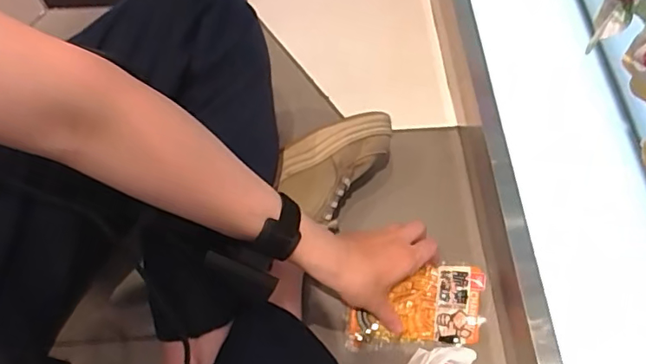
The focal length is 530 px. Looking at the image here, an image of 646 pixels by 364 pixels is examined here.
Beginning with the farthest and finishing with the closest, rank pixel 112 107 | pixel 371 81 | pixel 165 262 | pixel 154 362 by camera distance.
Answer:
1. pixel 371 81
2. pixel 154 362
3. pixel 165 262
4. pixel 112 107

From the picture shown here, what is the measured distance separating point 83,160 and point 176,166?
0.062m

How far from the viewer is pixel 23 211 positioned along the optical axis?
18.04 inches

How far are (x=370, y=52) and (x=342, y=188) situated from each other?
350 mm

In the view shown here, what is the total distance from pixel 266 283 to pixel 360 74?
0.487 meters

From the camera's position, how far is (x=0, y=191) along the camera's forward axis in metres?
0.446

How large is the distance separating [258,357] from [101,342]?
0.668ft

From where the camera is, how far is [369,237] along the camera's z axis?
1.726 ft

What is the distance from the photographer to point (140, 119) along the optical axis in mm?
374

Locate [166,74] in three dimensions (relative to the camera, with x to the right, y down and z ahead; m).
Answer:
(-0.134, -0.091, 0.462)

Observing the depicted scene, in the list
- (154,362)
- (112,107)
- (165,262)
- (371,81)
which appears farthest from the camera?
(371,81)

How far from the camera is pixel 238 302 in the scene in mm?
497

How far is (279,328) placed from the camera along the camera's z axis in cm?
50.3

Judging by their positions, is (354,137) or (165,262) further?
(354,137)

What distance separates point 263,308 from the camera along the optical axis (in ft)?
1.645

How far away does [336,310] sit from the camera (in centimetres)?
59.5

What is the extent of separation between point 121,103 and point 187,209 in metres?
0.101

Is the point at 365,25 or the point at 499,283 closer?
the point at 499,283

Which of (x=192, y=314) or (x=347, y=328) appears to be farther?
(x=347, y=328)

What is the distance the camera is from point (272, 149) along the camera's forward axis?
1.854 ft

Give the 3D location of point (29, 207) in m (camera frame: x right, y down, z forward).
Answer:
(-0.252, 0.022, 0.462)

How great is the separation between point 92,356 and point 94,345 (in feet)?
0.039

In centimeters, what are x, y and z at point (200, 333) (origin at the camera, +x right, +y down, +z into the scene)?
(-11.4, 14.1, 49.1)
